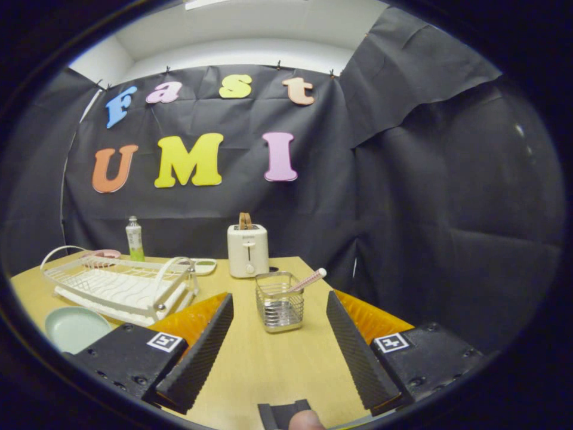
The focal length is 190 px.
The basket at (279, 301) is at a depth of 29 cm.
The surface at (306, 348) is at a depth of 23 cm.
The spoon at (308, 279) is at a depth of 26 cm.
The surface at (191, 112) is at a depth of 81 cm.
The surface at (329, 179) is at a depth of 99 cm.
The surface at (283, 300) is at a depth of 29 cm.
